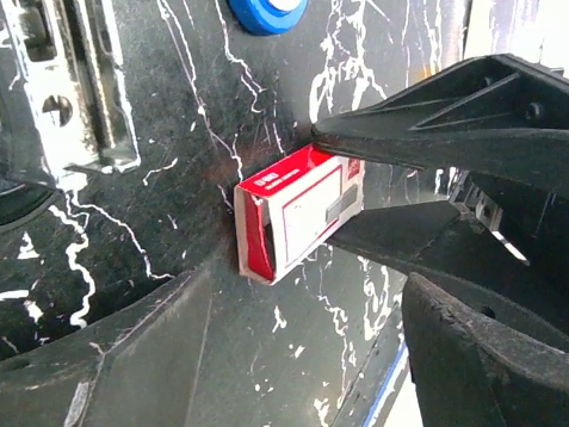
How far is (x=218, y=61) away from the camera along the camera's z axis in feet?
0.47

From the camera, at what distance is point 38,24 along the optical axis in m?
0.07

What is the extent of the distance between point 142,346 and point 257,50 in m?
0.10

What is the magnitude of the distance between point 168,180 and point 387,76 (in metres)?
0.15

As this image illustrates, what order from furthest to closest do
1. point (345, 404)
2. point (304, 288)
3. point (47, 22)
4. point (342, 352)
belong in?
point (345, 404) > point (342, 352) > point (304, 288) > point (47, 22)

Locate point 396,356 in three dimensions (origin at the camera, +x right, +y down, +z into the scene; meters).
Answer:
(0.098, 0.124, 0.401)

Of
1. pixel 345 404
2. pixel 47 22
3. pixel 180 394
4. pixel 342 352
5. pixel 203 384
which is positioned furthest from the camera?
pixel 345 404

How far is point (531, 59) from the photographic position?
0.64 m

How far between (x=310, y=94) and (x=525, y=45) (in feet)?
1.69

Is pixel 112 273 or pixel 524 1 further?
pixel 524 1

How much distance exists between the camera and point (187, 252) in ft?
0.49

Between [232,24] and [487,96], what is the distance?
0.314 ft

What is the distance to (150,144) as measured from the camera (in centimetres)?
12.9

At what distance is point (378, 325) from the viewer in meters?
0.34

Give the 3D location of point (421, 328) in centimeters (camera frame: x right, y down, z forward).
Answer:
(3.6, 3.0, 11.9)

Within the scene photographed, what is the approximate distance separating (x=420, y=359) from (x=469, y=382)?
0.04 meters

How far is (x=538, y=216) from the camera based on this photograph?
17.9 cm

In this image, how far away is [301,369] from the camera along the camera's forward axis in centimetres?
24.1

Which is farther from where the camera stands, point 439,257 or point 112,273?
point 439,257

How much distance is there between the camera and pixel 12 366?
75 millimetres

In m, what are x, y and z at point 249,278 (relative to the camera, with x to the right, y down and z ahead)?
(-0.013, 0.025, 0.183)

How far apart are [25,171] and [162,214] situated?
0.07 metres

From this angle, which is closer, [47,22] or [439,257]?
[47,22]
